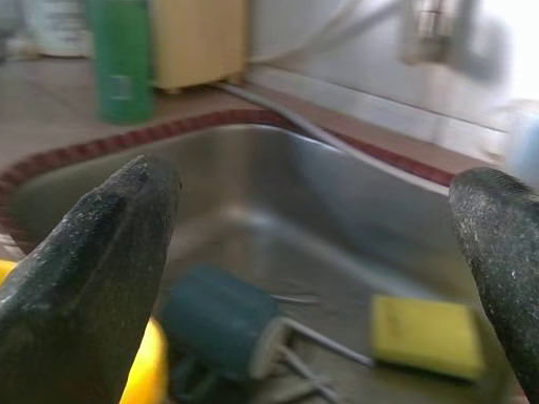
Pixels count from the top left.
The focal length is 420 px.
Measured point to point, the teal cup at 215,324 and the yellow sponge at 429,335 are 7.8 inches apart.
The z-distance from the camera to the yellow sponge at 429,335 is 15.2 inches.
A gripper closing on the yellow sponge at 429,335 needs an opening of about 2.7 inches.
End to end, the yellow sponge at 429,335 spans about 3.9 inches.
